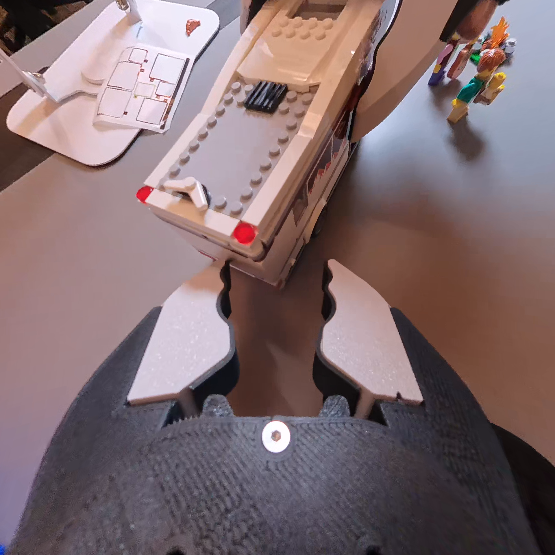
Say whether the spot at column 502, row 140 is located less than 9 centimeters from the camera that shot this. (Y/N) N
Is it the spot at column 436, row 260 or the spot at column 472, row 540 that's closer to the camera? the spot at column 472, row 540
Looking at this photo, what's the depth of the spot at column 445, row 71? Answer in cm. 20 centimeters
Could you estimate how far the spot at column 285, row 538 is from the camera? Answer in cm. 4 centimeters
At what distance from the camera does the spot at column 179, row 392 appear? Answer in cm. 6 centimeters
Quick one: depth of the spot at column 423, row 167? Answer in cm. 18 centimeters
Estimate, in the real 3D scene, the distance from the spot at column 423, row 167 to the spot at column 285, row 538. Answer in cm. 22 centimeters
